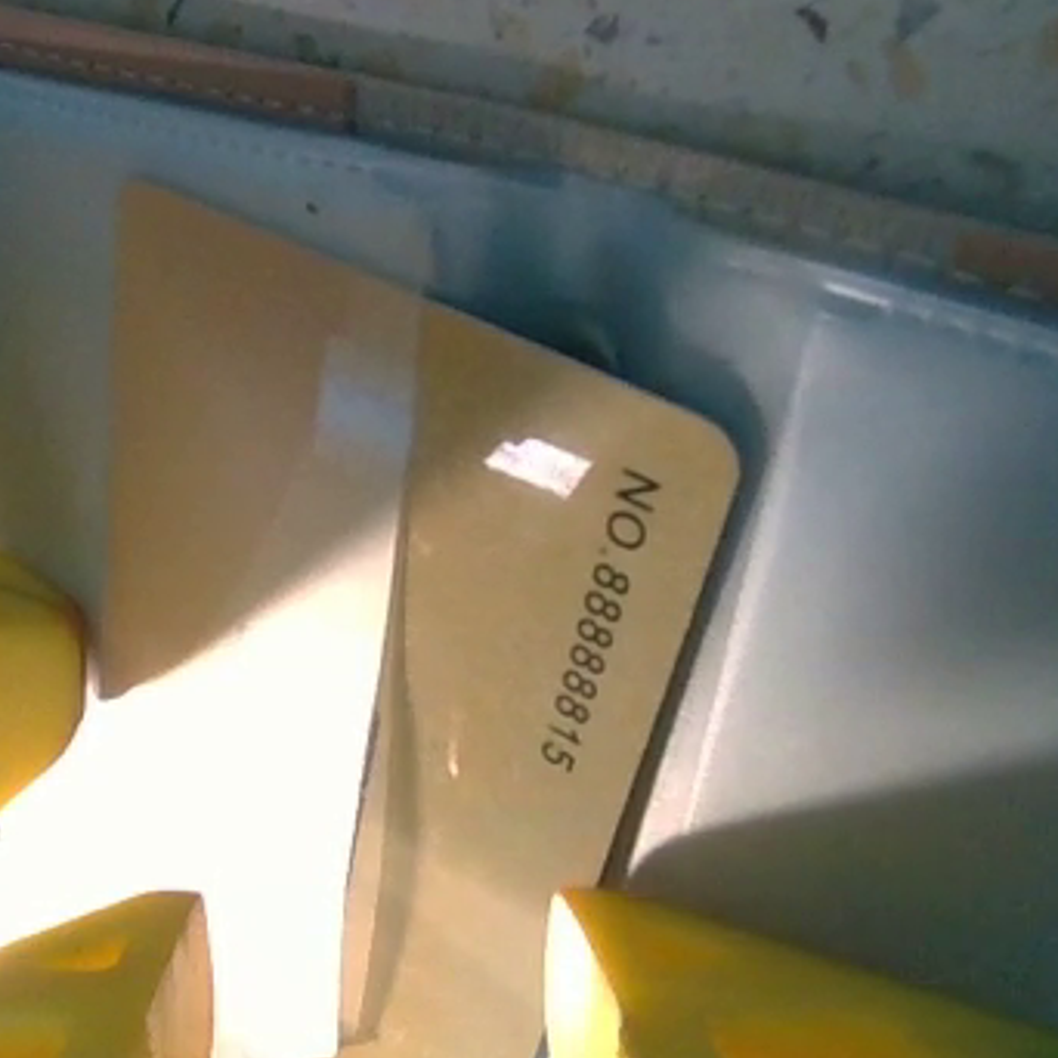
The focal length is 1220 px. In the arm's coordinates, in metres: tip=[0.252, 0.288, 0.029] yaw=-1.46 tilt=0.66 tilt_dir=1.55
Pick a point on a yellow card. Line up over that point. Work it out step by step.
Yellow card: at (511, 645)
Spot straight below the gripper: (464, 869)
Gap right in the image ≈ 0.004 m
Gap up in the image ≈ 0.023 m
Image right, in the arm's axes = (cos(yaw), sin(yaw)) = (cos(-1.46), sin(-1.46)) = (0.111, -0.994)
Image up, in the arm's axes = (-sin(yaw), cos(yaw)) = (0.994, 0.111)
Move = gap right × image right + gap up × image up = 0.004 × (0.111, -0.994) + 0.023 × (0.994, 0.111) = (0.023, -0.001) m
New position = tip + move = (0.252, 0.288) + (0.023, -0.001) = (0.275, 0.287) m
Length of the move = √(0.023² + (-0.001)²) = 0.023 m
Lined up already (within 0.02 m)? 0.023 ≥ 0.02, so no
